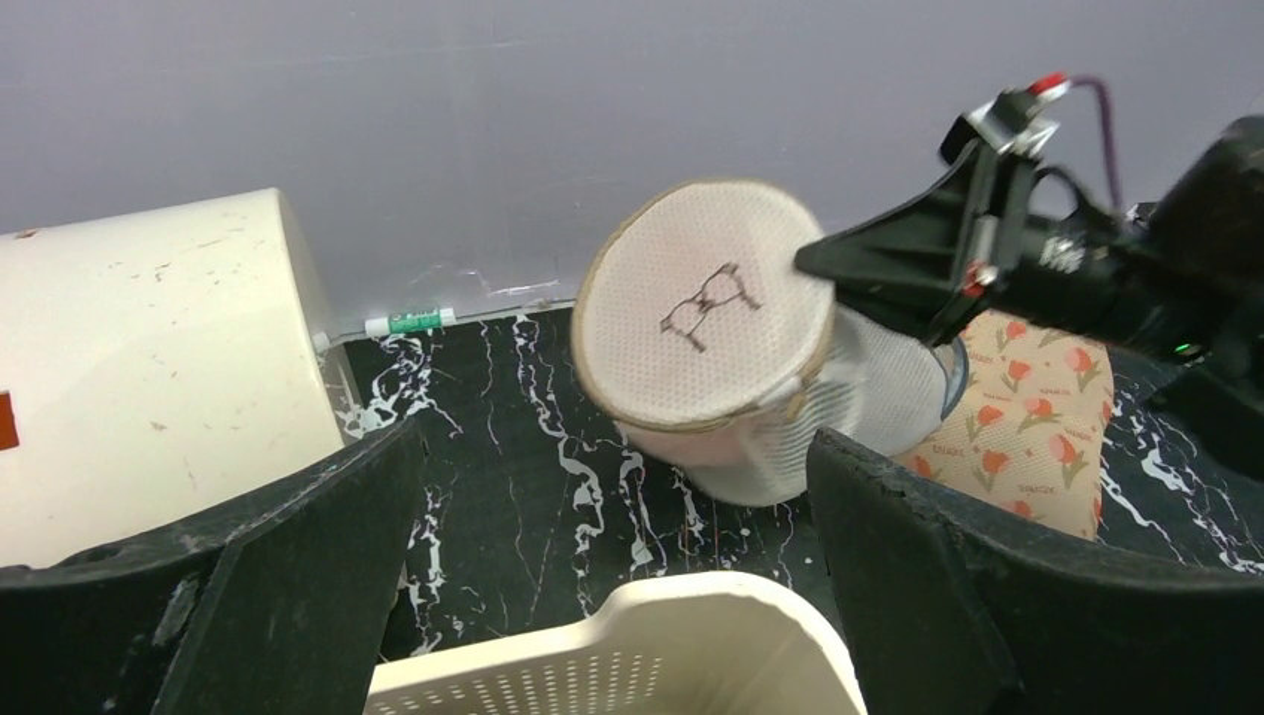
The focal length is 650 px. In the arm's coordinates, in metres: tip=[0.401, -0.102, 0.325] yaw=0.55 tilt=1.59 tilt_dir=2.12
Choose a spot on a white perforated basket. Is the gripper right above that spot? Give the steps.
White perforated basket: at (704, 644)
Spot straight below the gripper: (590, 664)
Gap right in the image ≈ 0.051 m
Gap up in the image ≈ 0.010 m
Image right, in the arm's axes = (cos(yaw), sin(yaw)) = (cos(0.55), sin(0.55)) = (0.853, 0.523)
Image up, in the arm's axes = (-sin(yaw), cos(yaw)) = (-0.523, 0.853)
Move = gap right · image right + gap up · image up = 0.051 · (0.853, 0.523) + 0.010 · (-0.523, 0.853) = (0.038, 0.035) m
Goal = tip + move = (0.401, -0.102) + (0.038, 0.035) = (0.439, -0.067) m
Length of the move = √(0.038² + 0.035²) = 0.052 m
Lined up (within 0.02 m)? 0.052 ≥ 0.02, so no
